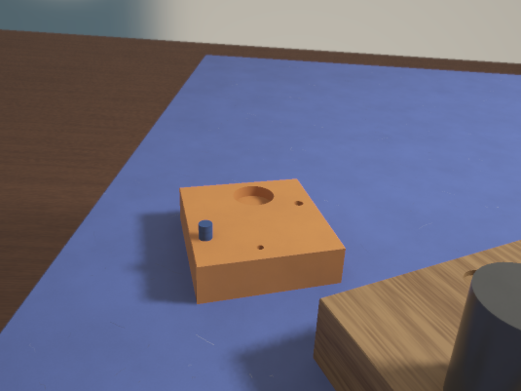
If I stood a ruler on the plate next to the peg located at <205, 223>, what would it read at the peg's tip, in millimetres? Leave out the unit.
11
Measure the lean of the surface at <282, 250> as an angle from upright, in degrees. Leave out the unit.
89
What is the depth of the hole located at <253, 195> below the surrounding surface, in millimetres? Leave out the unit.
9
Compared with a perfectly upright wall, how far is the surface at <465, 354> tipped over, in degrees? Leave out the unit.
0
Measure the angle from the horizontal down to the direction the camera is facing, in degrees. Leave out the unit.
28
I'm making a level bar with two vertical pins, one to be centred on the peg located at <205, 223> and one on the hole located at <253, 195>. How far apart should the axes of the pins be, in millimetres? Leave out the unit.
67
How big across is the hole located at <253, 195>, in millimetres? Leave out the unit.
31
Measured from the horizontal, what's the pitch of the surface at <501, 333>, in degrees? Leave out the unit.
90
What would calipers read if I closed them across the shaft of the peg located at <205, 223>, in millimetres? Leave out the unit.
9
